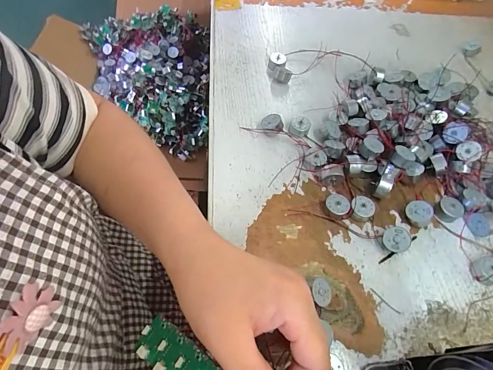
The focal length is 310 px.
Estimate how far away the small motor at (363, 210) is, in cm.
31.2
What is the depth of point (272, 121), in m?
0.35
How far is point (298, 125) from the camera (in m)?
0.35
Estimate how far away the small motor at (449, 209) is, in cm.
32.0
